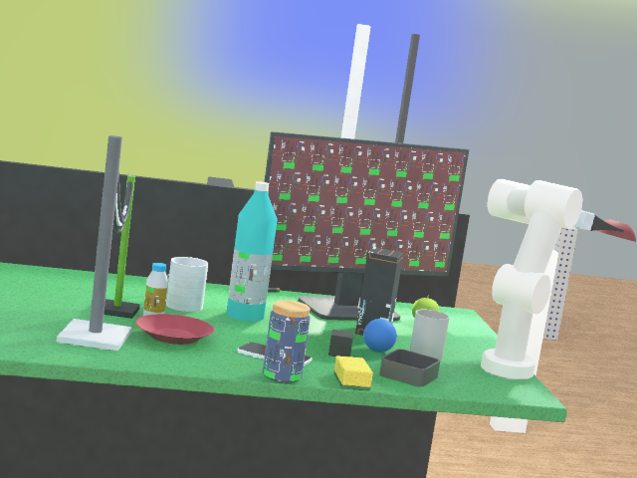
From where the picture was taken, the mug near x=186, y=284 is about 2.6 meters away.
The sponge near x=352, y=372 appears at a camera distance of 2.3 meters.
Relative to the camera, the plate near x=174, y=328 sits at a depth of 2.5 meters.
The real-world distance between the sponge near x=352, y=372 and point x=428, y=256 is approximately 0.7 meters.
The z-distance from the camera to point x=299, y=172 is 2.7 meters.
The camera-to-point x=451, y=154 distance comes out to 2.9 meters.
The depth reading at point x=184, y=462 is 3.3 meters.
